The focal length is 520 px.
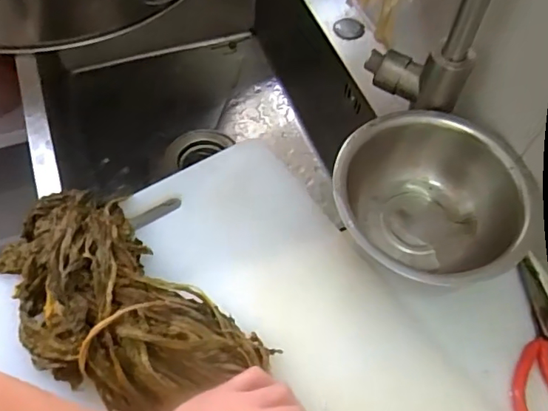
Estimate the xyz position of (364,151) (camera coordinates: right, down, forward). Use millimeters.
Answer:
(87, -51, 500)

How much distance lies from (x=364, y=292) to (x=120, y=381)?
0.728 ft

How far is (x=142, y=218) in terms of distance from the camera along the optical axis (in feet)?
1.67

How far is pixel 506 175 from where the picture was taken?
0.47m

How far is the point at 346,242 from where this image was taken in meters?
0.50

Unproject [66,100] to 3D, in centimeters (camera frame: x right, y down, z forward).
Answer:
(-31.7, -16.0, 80.0)

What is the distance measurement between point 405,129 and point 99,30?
390mm

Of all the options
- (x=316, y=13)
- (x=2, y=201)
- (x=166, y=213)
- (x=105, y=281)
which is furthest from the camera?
(x=2, y=201)

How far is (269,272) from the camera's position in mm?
477

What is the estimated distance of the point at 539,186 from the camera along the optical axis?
1.568 feet

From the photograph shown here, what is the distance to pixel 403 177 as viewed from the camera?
1.734 ft

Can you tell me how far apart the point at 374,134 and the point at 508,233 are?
0.15 metres

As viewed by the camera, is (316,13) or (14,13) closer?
(14,13)

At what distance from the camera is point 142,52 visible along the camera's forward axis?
33.47 inches

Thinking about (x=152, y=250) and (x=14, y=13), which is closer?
(x=152, y=250)

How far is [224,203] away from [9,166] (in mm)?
1068

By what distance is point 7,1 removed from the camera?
1.890 ft

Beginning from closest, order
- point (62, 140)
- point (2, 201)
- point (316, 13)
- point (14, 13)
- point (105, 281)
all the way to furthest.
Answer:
point (105, 281) < point (14, 13) < point (316, 13) < point (62, 140) < point (2, 201)

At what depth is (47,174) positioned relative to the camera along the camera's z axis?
0.55 m

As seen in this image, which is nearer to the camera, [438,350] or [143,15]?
[438,350]

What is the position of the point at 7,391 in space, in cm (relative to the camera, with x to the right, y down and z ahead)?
(-15.3, 10.7, 30.1)

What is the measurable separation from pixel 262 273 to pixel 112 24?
1.224 feet

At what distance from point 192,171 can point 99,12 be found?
0.25m
